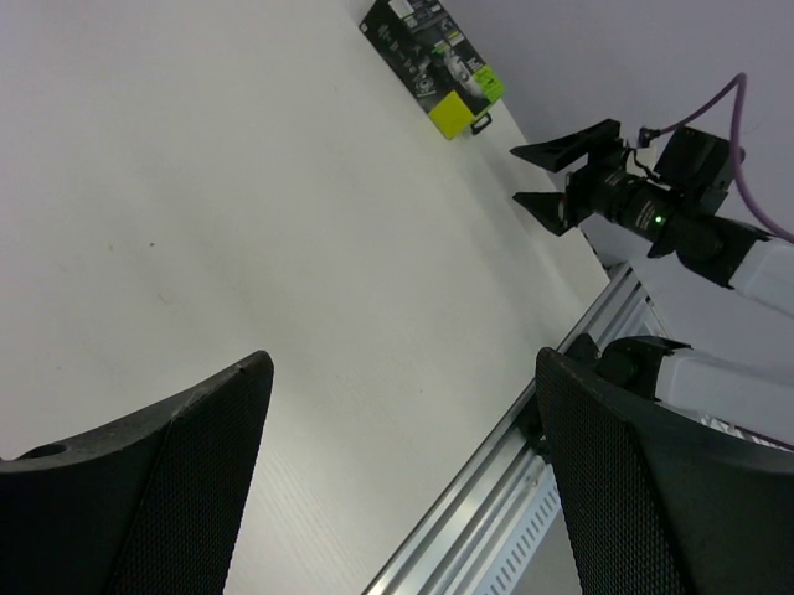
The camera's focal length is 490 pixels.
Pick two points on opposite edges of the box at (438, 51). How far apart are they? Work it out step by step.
Real size ≈ 10.4 cm
Endpoints: (402, 81), (463, 33)
Size in the image = √((463 − 402)² + (81 − 33)²) = 78 px
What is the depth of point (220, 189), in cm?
44.3
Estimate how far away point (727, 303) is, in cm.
76.3
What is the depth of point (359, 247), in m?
0.514
